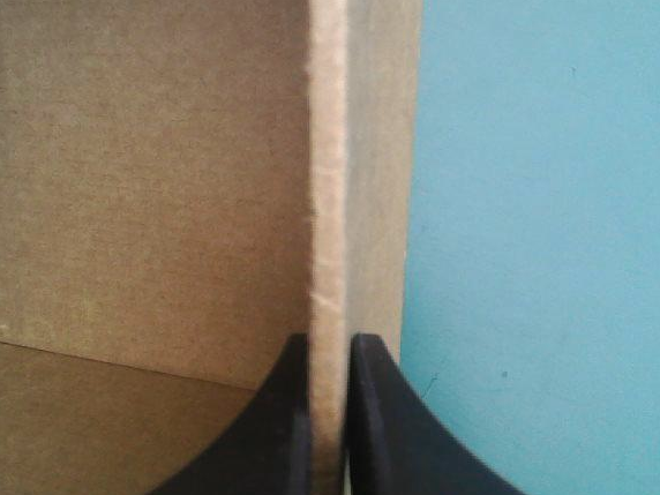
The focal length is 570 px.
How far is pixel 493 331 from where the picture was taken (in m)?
0.310

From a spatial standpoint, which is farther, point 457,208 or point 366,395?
point 457,208

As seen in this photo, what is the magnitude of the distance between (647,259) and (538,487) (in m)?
0.133

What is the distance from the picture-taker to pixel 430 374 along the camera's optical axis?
311mm

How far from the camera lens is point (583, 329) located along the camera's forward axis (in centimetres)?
30.7

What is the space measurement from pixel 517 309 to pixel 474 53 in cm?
14.3

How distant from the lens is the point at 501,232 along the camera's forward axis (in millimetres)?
311

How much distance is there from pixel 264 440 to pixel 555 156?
27.6cm

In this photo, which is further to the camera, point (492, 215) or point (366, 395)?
point (492, 215)

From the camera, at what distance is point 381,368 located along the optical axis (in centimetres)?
10.2

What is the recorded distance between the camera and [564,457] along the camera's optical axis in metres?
0.306

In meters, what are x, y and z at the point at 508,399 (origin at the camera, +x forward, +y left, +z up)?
(0.308, -0.095, -0.081)

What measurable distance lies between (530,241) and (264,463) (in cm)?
26.5

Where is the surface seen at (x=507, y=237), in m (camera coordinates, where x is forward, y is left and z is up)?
(0.311, -0.096, 0.006)

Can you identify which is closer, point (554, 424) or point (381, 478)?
point (381, 478)

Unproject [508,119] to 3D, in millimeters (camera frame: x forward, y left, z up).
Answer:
(313, -98, 71)

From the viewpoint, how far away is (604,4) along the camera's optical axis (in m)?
0.311

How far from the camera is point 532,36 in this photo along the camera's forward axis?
31.3 centimetres

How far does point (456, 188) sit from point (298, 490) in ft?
0.863

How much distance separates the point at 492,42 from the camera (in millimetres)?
314

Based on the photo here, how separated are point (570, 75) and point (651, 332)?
144 mm
